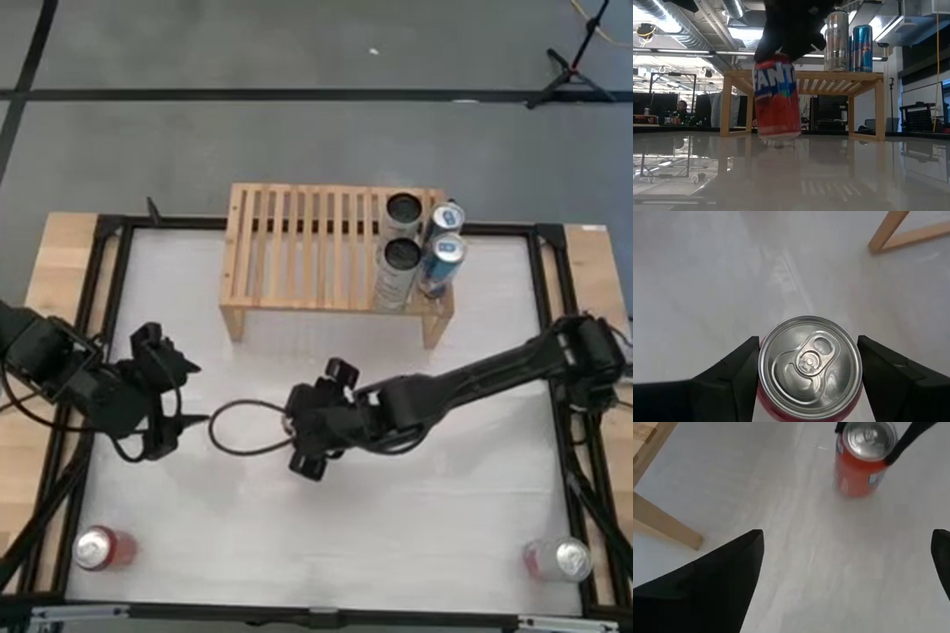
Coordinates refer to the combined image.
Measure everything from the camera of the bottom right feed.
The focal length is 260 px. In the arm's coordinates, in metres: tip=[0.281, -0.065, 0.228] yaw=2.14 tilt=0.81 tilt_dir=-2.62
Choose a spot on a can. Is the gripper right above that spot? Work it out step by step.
Can: pixel (865, 460)
Going straight down, the gripper lands at: (820, 595)
Gap right in the image ~ 0.041 m
Gap up in the image ~ 0.120 m
Image right, in the arm's axes = (cos(yaw), sin(yaw)) = (cos(2.14), sin(2.14)) = (-0.539, 0.842)
Image up, in the arm's axes = (-sin(yaw), cos(yaw)) = (-0.842, -0.539)
Move = gap right * image right + gap up * image up = 0.041 * (-0.539, 0.842) + 0.120 * (-0.842, -0.539) = (-0.123, -0.030) m
Target = tip + move = (0.281, -0.065) + (-0.123, -0.030) = (0.158, -0.095) m
Distance to move = sqrt((-0.123)**2 + (-0.030)**2) = 0.127 m
Lined up (within 0.02 m)? 0.127 >= 0.02, so no
